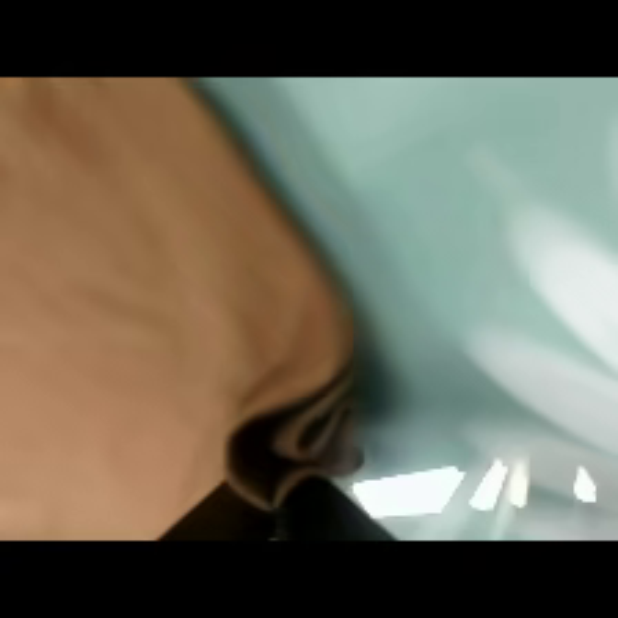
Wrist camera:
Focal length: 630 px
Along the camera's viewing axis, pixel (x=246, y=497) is 15.3 centimetres out.
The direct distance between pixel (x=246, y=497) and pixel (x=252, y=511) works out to 0.7 centimetres.
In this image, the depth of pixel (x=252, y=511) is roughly 14.6 centimetres.
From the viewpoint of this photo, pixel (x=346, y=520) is 14.1 centimetres away.
